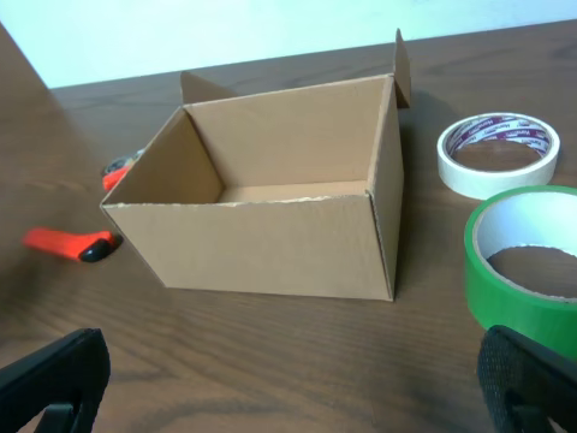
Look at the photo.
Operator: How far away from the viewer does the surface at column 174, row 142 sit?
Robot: 348 mm
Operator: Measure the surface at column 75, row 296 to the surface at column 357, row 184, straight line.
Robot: 281 mm
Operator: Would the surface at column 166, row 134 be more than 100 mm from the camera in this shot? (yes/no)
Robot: yes
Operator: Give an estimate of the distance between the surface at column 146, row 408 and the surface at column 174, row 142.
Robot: 213 mm
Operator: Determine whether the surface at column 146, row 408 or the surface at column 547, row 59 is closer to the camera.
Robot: the surface at column 146, row 408
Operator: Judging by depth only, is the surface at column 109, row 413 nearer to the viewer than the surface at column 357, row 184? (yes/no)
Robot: yes
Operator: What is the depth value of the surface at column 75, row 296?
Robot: 360 mm
